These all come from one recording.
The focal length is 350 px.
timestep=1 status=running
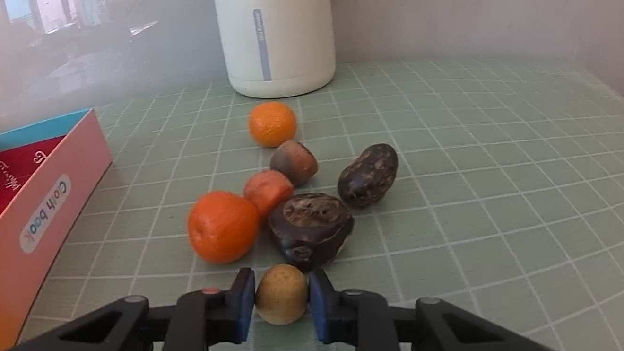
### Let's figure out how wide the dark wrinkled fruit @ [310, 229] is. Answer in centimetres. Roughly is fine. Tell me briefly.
Best guess: 4cm.

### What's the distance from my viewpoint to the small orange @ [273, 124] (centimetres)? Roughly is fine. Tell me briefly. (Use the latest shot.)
27cm or so.

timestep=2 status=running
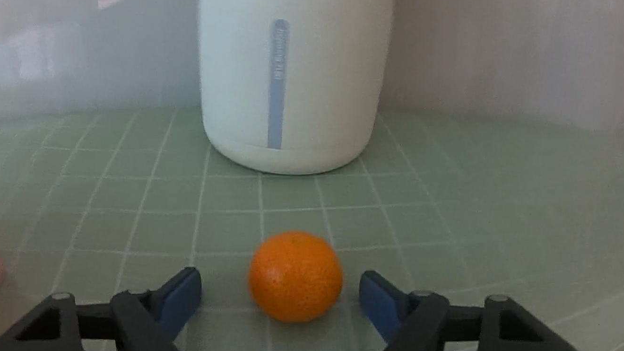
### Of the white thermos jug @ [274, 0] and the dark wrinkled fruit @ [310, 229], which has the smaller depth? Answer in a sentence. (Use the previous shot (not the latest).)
It's the dark wrinkled fruit.

